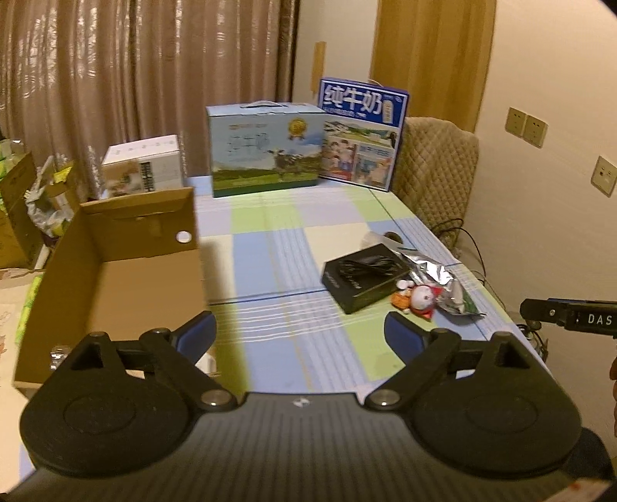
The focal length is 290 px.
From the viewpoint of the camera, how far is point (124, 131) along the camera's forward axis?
124.7cm

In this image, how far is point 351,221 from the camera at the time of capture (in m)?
0.641

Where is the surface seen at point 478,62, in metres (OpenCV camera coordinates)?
(0.639, -0.660, 0.733)

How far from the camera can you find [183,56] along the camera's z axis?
1147 millimetres

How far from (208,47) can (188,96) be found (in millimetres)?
291

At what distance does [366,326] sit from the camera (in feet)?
1.346

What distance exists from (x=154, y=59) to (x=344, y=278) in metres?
1.469

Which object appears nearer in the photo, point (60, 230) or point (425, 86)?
point (425, 86)

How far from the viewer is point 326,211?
661 mm

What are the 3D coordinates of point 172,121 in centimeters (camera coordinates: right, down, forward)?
(-70.4, -67.3, 135.0)

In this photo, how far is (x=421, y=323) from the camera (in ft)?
1.367

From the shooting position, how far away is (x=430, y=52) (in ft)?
2.253

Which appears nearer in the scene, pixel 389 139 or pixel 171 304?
pixel 171 304

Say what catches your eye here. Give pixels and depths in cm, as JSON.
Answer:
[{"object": "checked tablecloth", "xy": [293, 247], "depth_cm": 54.8}]

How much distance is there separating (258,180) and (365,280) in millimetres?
390

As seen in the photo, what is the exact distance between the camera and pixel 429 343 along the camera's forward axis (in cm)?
9.2

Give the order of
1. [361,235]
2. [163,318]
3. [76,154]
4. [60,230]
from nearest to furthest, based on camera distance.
[163,318] < [361,235] < [60,230] < [76,154]

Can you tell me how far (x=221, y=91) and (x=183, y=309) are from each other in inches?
52.50
